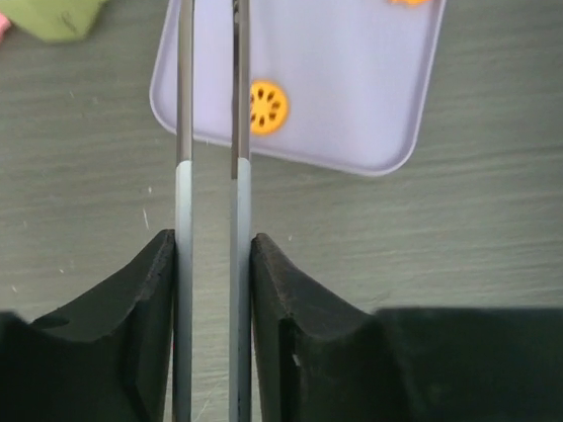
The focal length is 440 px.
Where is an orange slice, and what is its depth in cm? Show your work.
Location: (267, 106)
Edges: (269, 81), (269, 134)
Apparent size = 134 - 81 = 53 px
True size ≈ 4.3 cm
Depth = focal length * true size / apparent size = 440 * 4.3 / 53 = 35.7 cm
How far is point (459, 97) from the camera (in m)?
0.364
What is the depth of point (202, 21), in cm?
37.4
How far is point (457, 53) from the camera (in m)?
0.365
